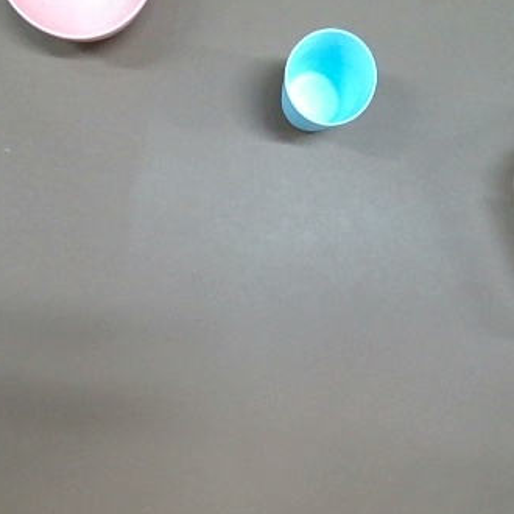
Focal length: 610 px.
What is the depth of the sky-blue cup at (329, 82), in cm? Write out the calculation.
True span ≈ 8.4 cm
Endpoints: (329, 28), (329, 128)
Span in pixels = 128 - 28 = 100 px
Distance from the camera = focal length · true span / span in pixels = 610 · 8.4 / 100 = 51.2 cm
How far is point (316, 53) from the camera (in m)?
0.514
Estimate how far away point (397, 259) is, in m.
0.606
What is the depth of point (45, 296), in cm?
58.6
